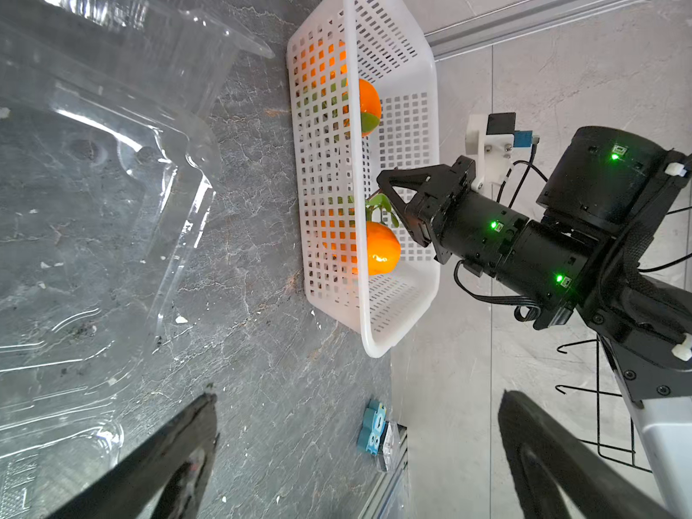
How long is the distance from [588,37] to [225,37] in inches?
19.73

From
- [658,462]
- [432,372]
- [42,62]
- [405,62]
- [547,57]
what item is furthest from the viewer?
[432,372]

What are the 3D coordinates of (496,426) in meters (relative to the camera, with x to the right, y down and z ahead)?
(0.291, 0.301, 0.558)

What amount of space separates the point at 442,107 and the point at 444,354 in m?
0.454

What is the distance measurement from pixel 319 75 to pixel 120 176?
0.183 meters

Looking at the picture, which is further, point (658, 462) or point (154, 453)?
point (658, 462)

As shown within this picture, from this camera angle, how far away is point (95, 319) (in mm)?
188

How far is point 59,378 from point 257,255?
152 mm

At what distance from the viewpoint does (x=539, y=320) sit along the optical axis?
21.3 cm

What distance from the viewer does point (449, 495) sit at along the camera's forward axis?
0.635m

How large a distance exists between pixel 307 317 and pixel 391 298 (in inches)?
4.73

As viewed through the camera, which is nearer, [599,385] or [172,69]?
[172,69]

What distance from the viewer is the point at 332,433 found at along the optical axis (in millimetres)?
411

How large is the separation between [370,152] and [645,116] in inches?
15.36

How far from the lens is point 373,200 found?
12.63 inches

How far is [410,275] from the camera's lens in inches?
18.71

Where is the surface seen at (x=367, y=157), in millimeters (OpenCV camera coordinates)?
(35, -154, 461)

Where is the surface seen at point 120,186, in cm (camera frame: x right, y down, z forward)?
(-14.5, -4.4, 19.4)

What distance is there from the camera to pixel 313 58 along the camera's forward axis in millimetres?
277

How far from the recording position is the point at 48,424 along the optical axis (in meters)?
0.173

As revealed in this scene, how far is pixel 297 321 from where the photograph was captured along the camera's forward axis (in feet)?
1.123

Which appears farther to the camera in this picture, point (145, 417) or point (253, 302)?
point (253, 302)

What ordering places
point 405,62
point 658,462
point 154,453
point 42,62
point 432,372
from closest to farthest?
point 154,453, point 42,62, point 658,462, point 405,62, point 432,372
